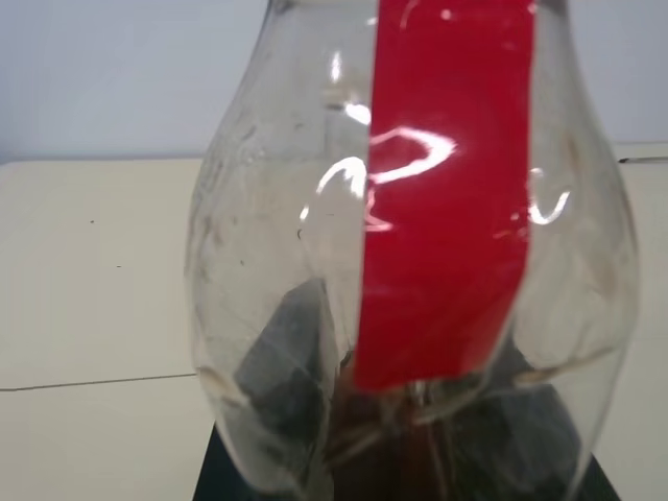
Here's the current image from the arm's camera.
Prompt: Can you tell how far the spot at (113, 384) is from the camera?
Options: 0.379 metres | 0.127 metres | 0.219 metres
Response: 0.219 metres

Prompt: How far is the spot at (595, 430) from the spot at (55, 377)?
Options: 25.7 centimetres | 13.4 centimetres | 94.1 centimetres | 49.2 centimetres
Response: 25.7 centimetres

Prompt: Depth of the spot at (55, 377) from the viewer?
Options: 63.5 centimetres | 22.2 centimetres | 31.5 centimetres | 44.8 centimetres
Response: 22.2 centimetres

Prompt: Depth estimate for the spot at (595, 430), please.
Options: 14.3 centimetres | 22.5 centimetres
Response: 14.3 centimetres

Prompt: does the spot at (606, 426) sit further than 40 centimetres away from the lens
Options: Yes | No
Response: No

